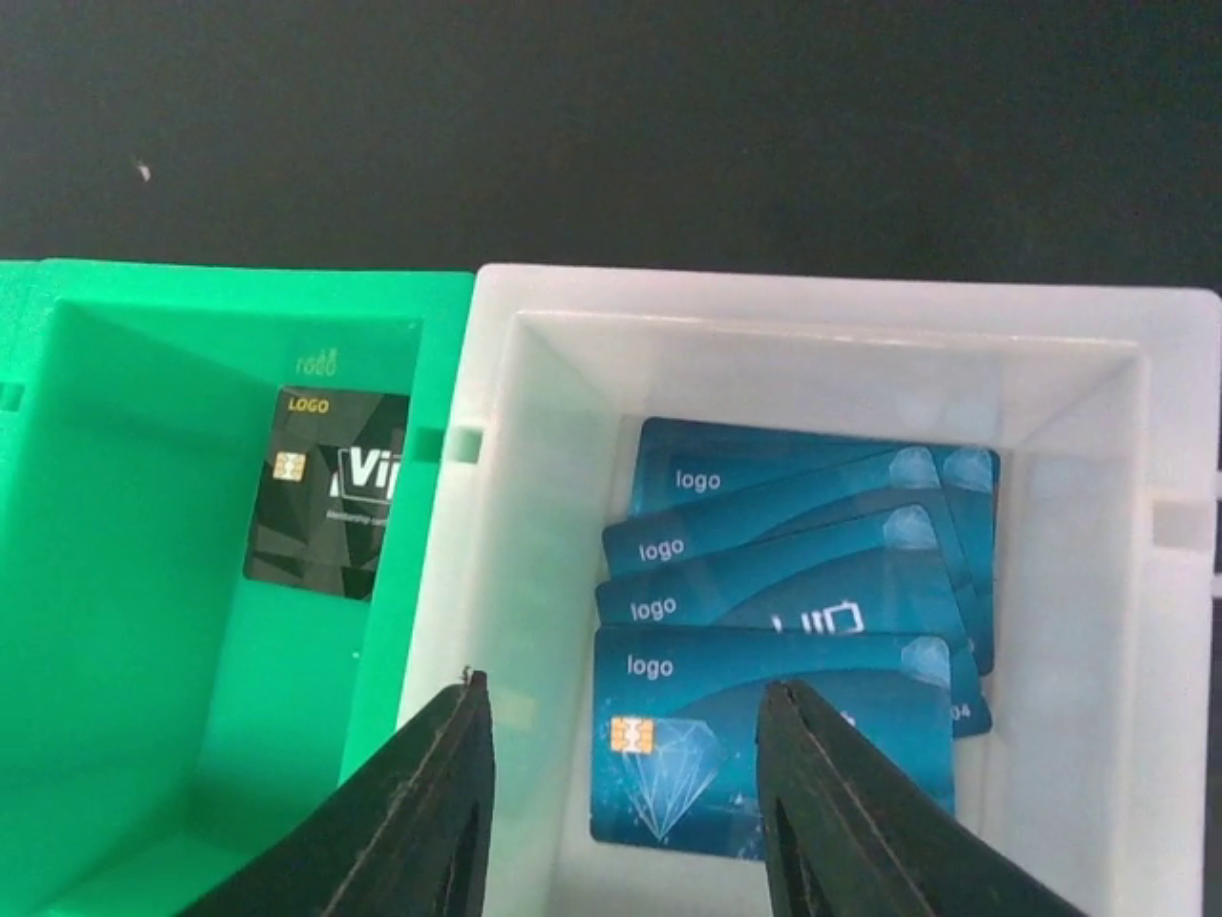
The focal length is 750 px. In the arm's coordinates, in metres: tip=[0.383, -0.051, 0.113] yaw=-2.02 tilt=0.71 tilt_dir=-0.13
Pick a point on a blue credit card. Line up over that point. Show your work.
Blue credit card: at (676, 688)
Where the gripper would land: (722, 673)
Gap right in the image ≈ -0.012 m
Gap up in the image ≈ -0.003 m
Image right, in the arm's axes = (cos(yaw), sin(yaw)) = (cos(-2.02), sin(-2.02)) = (-0.434, -0.901)
Image up, in the arm's axes = (-sin(yaw), cos(yaw)) = (0.901, -0.434)
Move = gap right × image right + gap up × image up = -0.012 × (-0.434, -0.901) + (-0.003) × (0.901, -0.434) = (0.003, 0.012) m
Goal = tip + move = (0.383, -0.051) + (0.003, 0.012) = (0.386, -0.039) m
Distance to move = √(0.003² + 0.012²) = 0.012 m
Lined up before moving (within 0.02 m)? 0.012 < 0.02, so yes
